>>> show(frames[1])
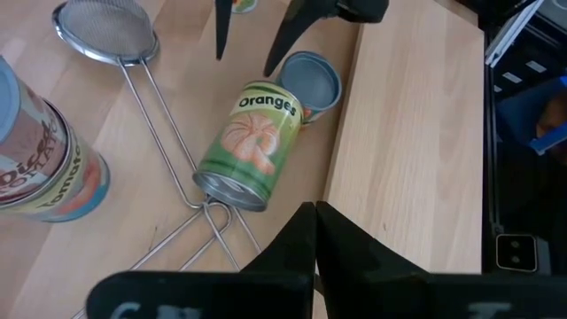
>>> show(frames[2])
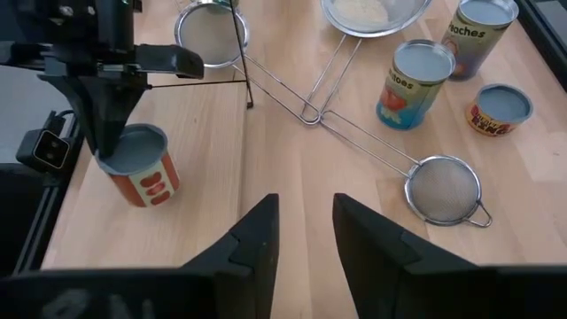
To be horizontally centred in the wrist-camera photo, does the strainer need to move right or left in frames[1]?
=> Right.
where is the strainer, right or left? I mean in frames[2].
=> Right.
